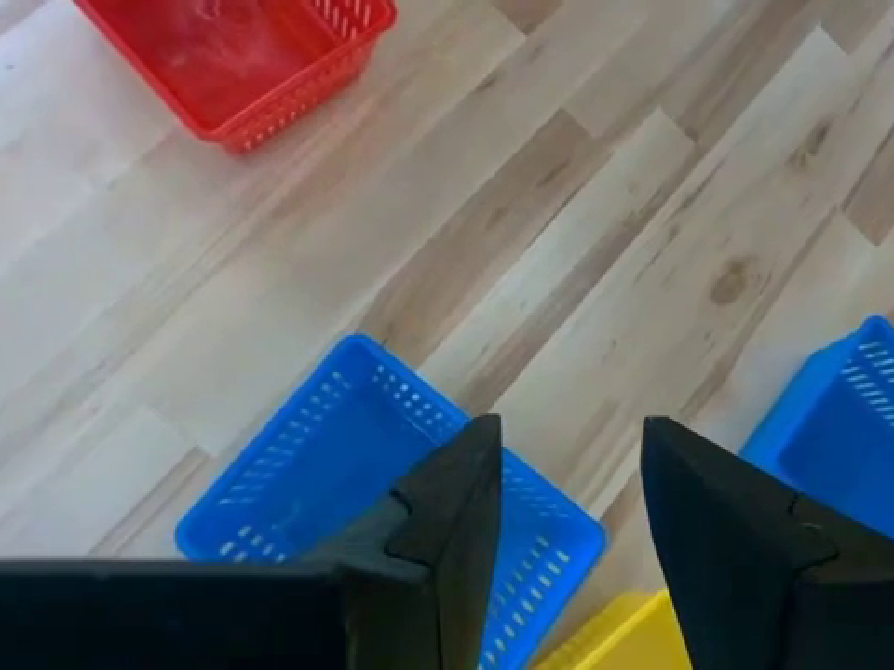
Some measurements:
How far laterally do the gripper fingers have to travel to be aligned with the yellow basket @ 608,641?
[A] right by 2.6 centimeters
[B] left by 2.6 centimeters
A
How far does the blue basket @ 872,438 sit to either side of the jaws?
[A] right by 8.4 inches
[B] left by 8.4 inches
A
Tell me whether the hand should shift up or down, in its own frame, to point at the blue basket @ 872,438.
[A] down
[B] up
A
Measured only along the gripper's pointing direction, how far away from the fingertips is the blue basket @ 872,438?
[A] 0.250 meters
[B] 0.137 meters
A
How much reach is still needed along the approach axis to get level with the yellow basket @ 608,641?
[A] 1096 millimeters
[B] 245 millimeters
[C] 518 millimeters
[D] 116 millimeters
D
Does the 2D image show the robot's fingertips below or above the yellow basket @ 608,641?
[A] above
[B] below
A
